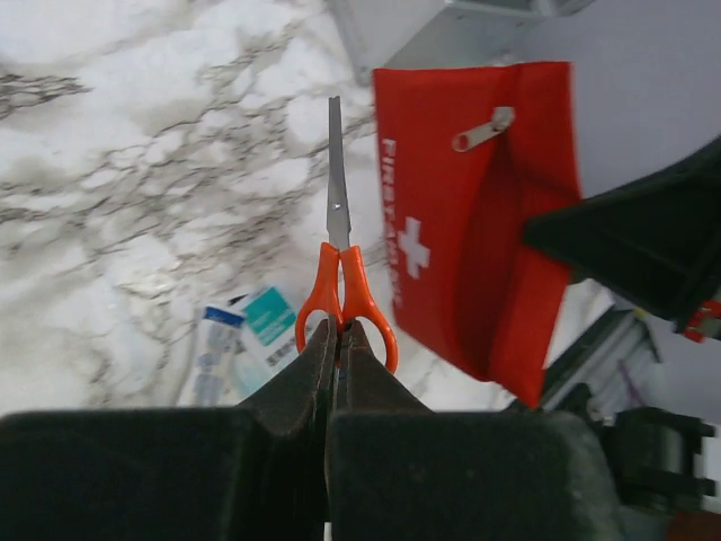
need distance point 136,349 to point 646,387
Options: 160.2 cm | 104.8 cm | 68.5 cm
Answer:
68.5 cm
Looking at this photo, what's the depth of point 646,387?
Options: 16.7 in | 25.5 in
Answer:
25.5 in
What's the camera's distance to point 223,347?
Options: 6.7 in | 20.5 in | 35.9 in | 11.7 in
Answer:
11.7 in
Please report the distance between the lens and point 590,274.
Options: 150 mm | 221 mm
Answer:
221 mm
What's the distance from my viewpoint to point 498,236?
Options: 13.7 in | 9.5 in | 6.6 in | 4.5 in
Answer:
9.5 in
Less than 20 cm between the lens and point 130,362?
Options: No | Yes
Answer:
No
